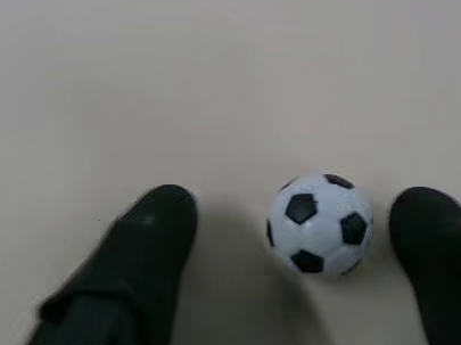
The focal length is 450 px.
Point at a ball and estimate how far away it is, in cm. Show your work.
Location: (320, 223)
Edge pixels: (266, 219), (373, 227)
Size in the image = √((373 - 266)² + (227 - 219)²) = 107 px
Real size ≈ 2.2 cm
Depth = focal length × real size / size in the image = 450 × 2.2 / 107 = 9.3 cm
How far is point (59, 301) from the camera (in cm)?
6.5
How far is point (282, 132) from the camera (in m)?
0.122
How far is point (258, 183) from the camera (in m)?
0.111
